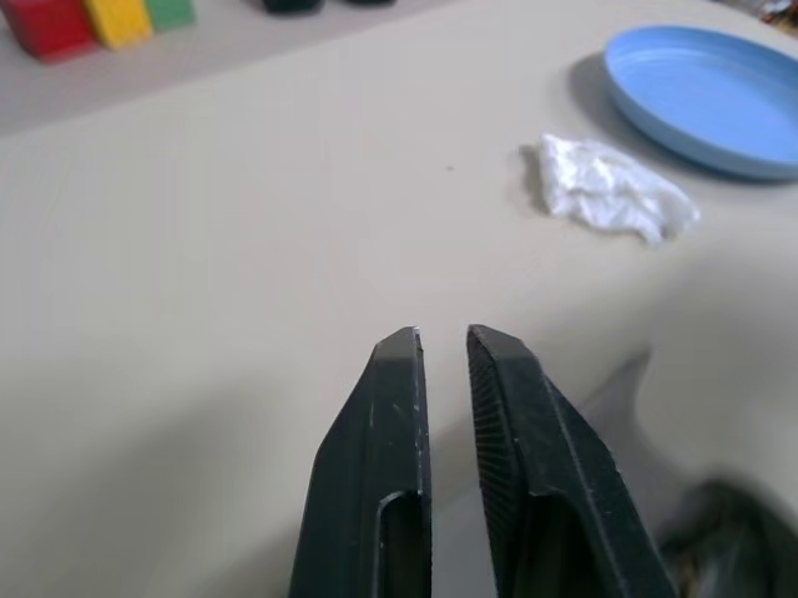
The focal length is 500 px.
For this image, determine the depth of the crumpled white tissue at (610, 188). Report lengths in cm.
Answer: about 29.0 centimeters
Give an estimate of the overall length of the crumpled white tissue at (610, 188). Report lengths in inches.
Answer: about 4.0 inches
